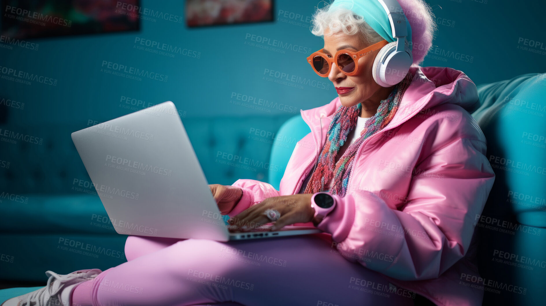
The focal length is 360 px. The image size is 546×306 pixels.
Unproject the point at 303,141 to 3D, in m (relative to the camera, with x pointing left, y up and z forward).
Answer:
(-0.12, 0.05, 1.39)

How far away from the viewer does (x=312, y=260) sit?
0.75 m

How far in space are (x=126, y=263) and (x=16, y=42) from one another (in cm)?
295

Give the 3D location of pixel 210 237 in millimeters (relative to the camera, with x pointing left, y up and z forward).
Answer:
(124, -168, 715)

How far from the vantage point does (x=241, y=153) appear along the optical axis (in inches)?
84.0

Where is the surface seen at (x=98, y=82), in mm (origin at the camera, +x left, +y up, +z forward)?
(1341, 541, 2750)

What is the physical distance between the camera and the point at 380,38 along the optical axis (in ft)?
3.45

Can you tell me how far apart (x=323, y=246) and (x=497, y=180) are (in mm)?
535

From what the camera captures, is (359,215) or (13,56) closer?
(359,215)

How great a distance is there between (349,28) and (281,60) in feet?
4.72

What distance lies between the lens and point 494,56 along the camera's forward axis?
2020mm

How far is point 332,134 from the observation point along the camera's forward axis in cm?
124

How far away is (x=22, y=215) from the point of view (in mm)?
1892

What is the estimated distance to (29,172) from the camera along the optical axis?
94.3 inches

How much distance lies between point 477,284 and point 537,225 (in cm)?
20

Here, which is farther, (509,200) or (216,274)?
(509,200)

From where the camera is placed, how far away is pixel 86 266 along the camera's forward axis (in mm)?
1875

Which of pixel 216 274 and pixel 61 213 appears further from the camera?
pixel 61 213

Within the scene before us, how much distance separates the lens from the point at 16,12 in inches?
111

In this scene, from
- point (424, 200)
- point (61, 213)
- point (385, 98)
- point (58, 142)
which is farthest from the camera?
point (58, 142)

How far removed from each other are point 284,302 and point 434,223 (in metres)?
0.37

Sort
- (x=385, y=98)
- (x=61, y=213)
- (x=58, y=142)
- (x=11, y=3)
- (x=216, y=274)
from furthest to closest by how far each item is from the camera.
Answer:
1. (x=11, y=3)
2. (x=58, y=142)
3. (x=61, y=213)
4. (x=385, y=98)
5. (x=216, y=274)

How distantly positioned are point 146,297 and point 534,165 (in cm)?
94
